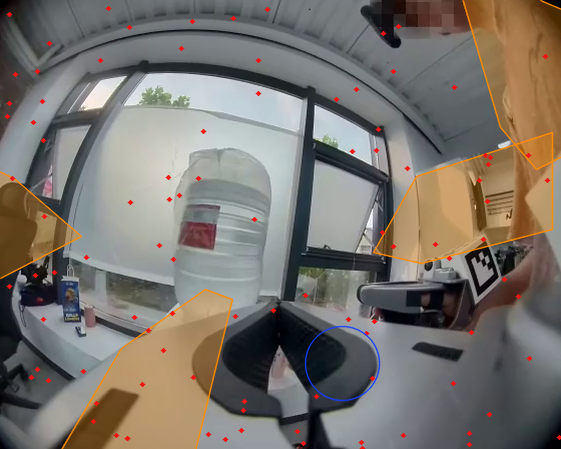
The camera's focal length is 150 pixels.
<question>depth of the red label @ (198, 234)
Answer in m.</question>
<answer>0.308</answer>
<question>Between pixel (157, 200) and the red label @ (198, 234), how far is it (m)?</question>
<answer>0.762</answer>
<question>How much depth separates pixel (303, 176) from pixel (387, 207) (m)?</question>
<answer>0.264</answer>
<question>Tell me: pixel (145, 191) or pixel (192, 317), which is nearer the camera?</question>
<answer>pixel (192, 317)</answer>
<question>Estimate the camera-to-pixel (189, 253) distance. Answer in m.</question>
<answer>0.304</answer>
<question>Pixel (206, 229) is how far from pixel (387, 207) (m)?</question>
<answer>1.491</answer>
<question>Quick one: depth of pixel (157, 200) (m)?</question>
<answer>0.777</answer>
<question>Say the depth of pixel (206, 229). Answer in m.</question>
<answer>0.310</answer>
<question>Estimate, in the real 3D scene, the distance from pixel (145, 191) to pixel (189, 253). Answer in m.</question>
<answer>0.834</answer>
